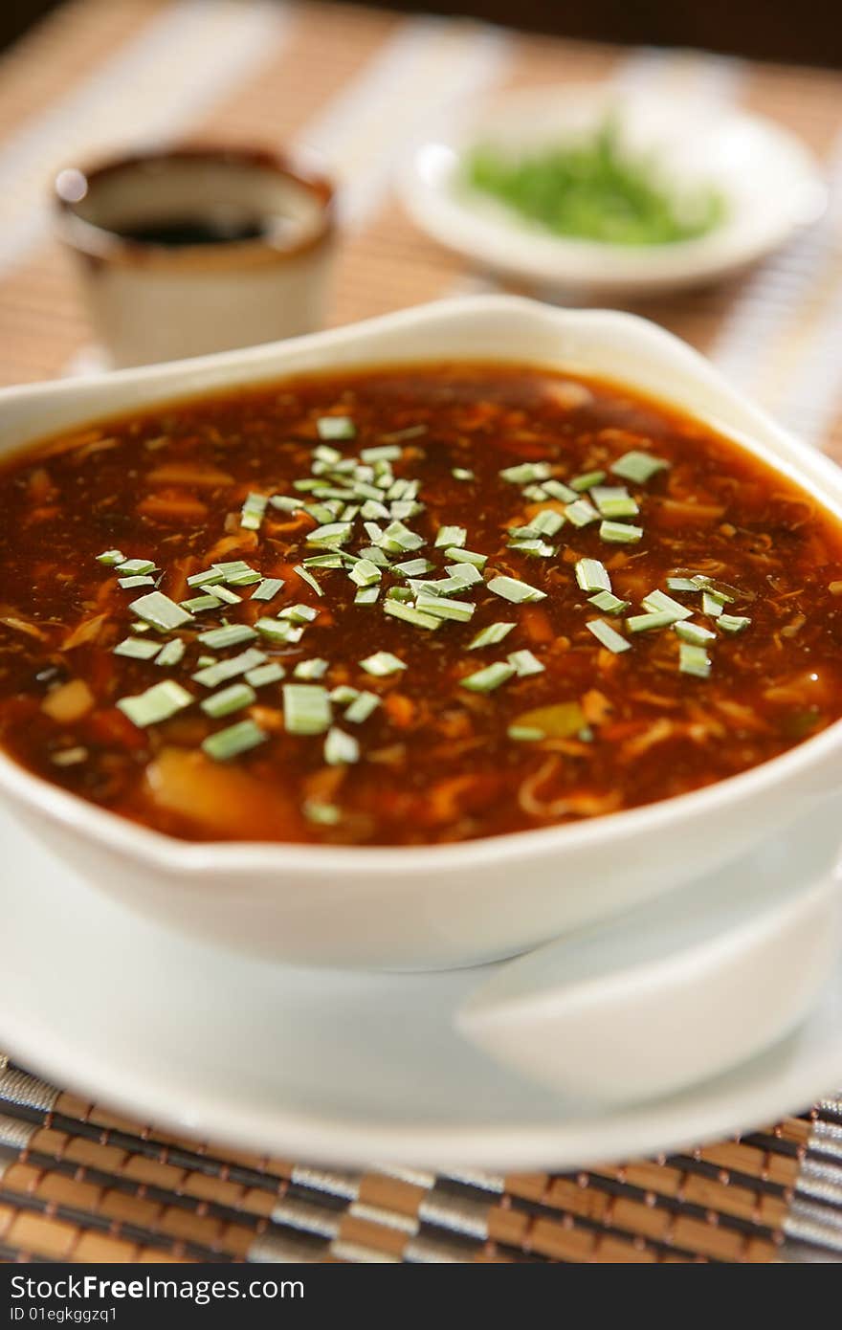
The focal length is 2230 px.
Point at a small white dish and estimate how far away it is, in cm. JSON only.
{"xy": [648, 128], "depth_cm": 55.2}
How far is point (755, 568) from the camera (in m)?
0.389
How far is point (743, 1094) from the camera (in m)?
0.343
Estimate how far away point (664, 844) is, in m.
0.346
